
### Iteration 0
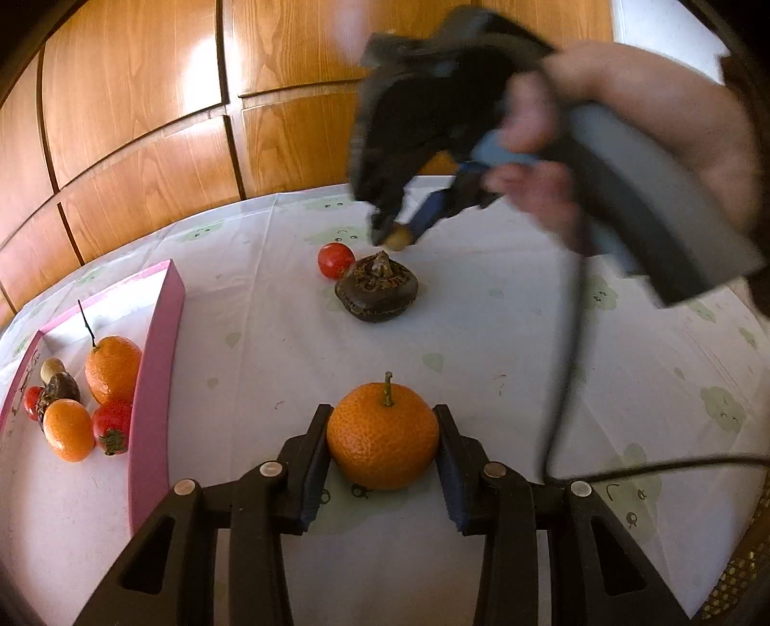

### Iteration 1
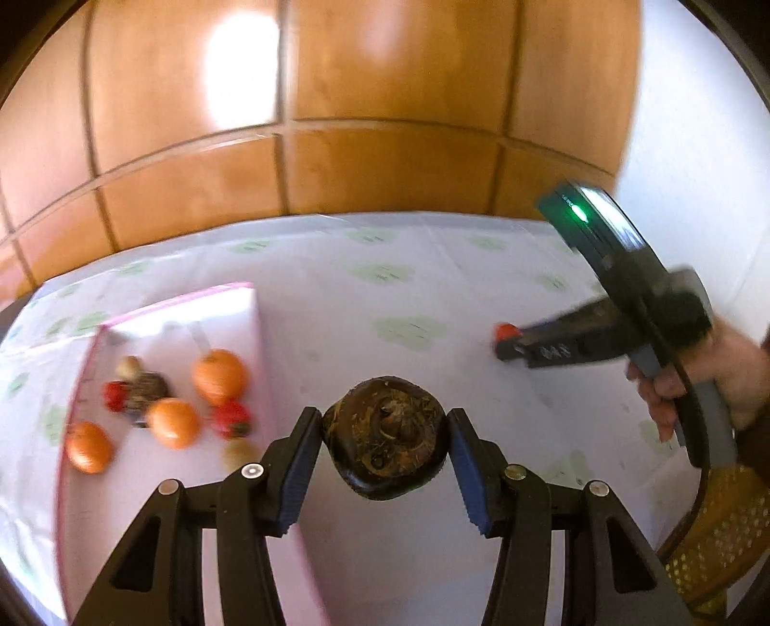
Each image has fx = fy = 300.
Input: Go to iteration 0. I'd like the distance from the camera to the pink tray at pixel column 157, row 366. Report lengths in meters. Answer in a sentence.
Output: It's 0.122 meters away.
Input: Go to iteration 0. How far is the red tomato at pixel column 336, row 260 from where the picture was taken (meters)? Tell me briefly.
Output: Maybe 0.196 meters.
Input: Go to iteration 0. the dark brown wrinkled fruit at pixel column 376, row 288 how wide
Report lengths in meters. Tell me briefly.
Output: Best guess: 0.043 meters.
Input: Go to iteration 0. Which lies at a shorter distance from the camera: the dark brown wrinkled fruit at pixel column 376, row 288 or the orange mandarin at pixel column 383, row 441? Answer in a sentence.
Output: The nearer one is the orange mandarin.
